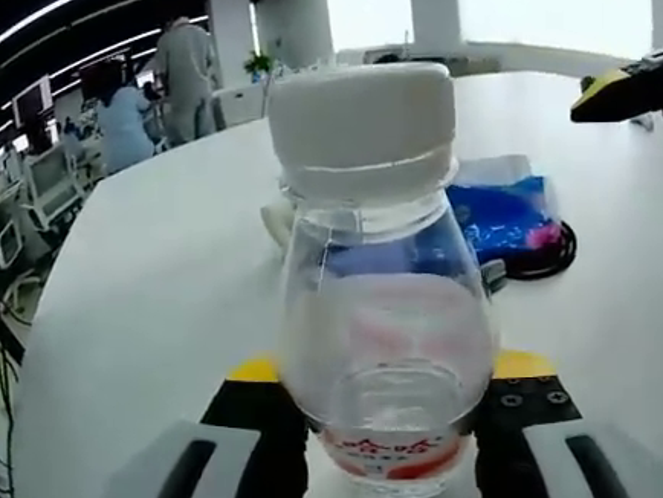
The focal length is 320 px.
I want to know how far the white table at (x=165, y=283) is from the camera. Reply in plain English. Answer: Looks like 0.322 m.
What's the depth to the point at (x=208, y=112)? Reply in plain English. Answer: 2.416 m.
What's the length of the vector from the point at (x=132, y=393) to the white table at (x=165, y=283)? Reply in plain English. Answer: Around 0.141 m, point to point.
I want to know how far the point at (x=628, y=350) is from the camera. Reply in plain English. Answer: Estimated at 0.144 m.
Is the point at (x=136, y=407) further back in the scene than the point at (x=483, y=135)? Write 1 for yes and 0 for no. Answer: 0
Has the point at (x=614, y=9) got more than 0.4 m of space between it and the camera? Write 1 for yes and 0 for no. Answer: 1
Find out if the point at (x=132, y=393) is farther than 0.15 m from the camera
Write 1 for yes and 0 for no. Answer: 1
